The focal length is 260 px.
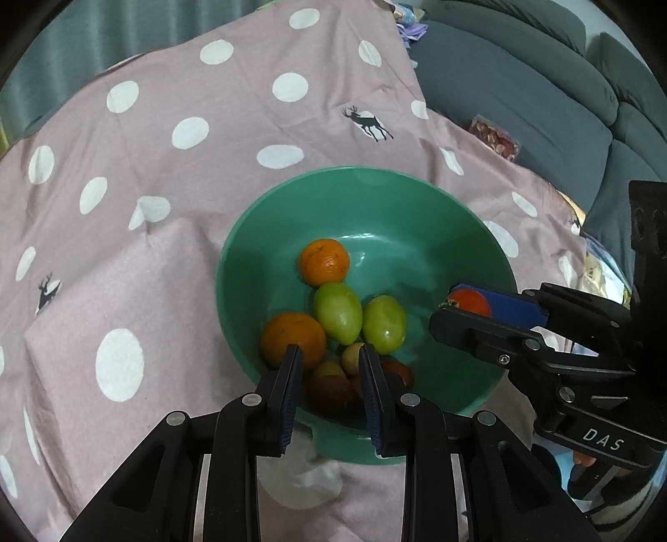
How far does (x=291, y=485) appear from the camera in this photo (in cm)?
12.9

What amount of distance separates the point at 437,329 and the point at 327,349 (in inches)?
4.08

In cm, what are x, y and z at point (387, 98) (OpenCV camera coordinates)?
(11.4, -38.0, 41.4)

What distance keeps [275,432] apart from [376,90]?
55.9cm

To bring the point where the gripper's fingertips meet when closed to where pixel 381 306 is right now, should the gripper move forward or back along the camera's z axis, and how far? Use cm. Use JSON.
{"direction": "forward", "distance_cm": 5.8}

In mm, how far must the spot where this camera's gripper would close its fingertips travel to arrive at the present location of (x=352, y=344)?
57

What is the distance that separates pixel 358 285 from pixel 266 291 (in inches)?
3.25

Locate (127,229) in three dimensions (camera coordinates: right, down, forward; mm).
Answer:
(-247, -68, 233)

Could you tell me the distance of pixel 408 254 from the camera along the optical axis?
0.807ft

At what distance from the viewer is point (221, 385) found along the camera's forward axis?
16.0 centimetres

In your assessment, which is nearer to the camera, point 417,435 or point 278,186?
point 417,435

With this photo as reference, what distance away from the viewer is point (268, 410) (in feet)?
0.25

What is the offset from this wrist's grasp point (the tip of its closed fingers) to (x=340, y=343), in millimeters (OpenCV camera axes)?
(7, 9, 59)

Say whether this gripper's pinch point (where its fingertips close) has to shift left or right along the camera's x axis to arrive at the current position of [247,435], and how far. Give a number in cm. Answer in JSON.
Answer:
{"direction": "left", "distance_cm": 2.4}

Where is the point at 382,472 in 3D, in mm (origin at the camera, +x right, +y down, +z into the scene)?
(34, 126, 137)

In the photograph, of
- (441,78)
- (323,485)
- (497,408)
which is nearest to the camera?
(323,485)

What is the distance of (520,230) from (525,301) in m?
0.32

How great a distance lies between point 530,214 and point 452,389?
1.447 feet

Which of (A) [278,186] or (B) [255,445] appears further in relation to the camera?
(A) [278,186]

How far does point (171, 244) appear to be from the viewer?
0.698 ft

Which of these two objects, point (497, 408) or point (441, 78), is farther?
point (441, 78)

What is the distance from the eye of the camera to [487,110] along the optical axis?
408 millimetres

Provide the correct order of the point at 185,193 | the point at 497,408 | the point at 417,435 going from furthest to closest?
the point at 185,193 → the point at 497,408 → the point at 417,435

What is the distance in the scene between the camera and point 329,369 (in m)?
0.17

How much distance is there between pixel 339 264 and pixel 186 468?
0.582 feet

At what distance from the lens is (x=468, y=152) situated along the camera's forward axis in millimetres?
458

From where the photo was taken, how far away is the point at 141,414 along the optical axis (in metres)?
0.15
